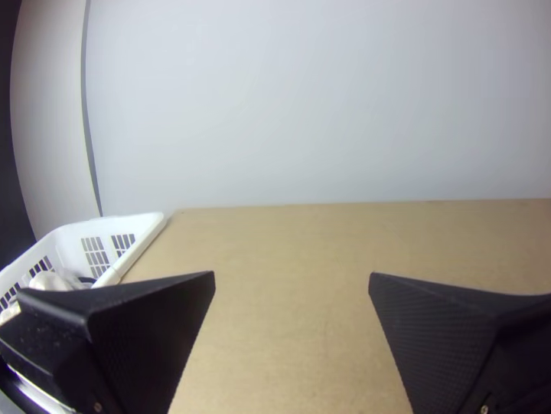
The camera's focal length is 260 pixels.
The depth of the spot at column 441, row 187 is 0.637 m.
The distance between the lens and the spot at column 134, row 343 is 0.053 m.
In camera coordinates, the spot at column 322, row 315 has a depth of 0.255 m.
